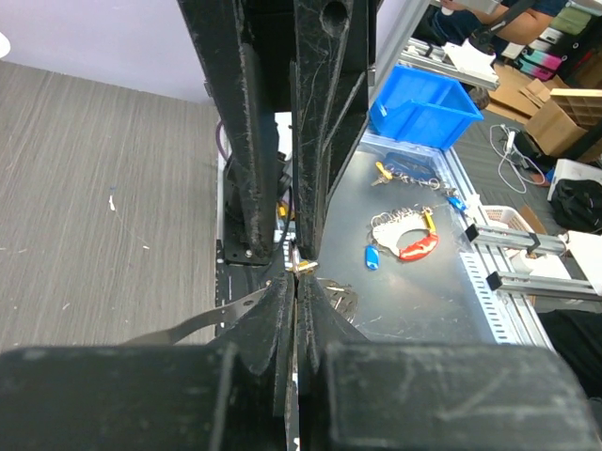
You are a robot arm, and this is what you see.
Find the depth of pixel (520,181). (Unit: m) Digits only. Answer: 2.84
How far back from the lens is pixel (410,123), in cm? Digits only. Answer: 93
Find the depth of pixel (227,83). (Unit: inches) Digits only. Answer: 5
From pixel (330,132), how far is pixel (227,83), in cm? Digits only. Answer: 4
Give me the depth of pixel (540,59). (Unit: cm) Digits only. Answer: 435
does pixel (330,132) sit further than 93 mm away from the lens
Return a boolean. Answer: true
